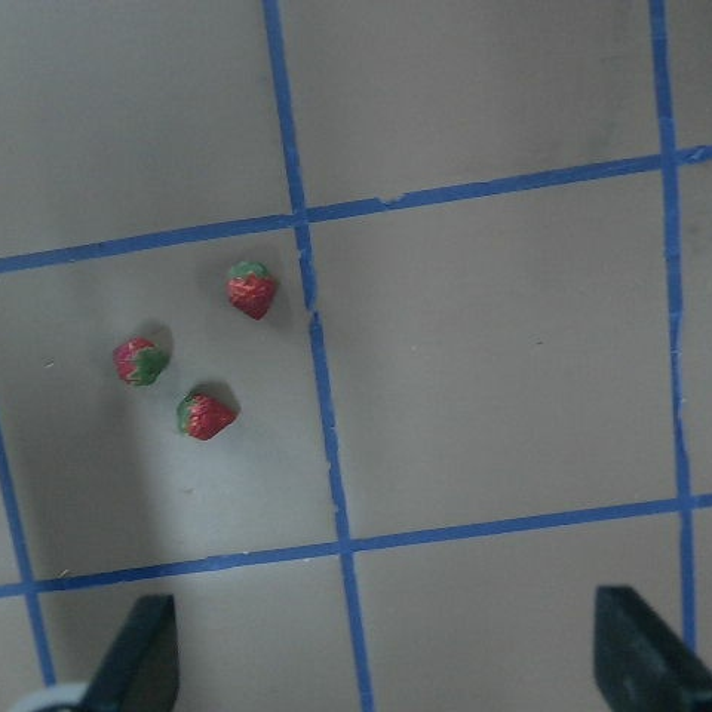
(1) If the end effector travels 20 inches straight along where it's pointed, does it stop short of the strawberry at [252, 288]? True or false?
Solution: false
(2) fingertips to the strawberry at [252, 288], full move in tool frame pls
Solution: It's 2.5 inches to the left, 2.8 inches up and 11.4 inches forward.
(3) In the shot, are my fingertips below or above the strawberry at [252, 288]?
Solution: The fingertips appear below the strawberry at [252, 288] in the shot.
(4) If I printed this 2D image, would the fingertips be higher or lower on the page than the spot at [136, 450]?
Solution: In the 2D image, the fingertips appear lower than the spot at [136, 450].
